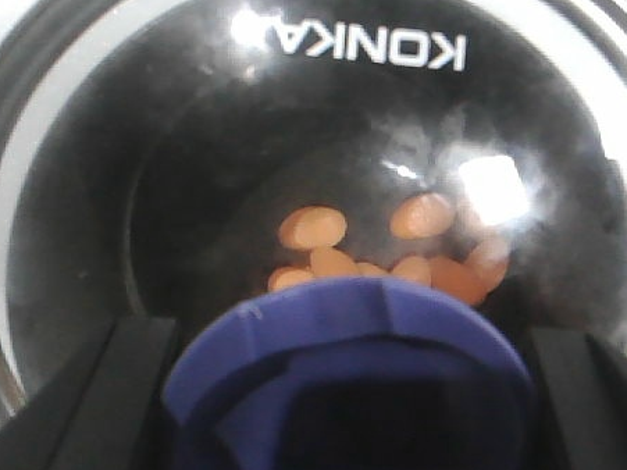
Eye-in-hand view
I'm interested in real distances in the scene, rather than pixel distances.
How much distance lies between point x=10, y=128 and point x=499, y=141, point to point? A rough figure will do.
12 centimetres

In this image, is point x=291, y=415 over 5 centimetres away from the camera?
Yes

Please determine how far apart point x=503, y=77 and point x=298, y=81 are. A rough figure will do.
5 centimetres

Any idea how far point x=291, y=415 is from point x=43, y=232? A rough figure will do.
10 centimetres

At what distance from the camera does point x=599, y=296 appear? A rough figure will do.
17 centimetres

Where along the depth axis is point x=43, y=232, counting from the camera? A rough figure will do.
16 centimetres

For this image, determine the depth of point x=10, y=128. A rough figure will do.
14 centimetres

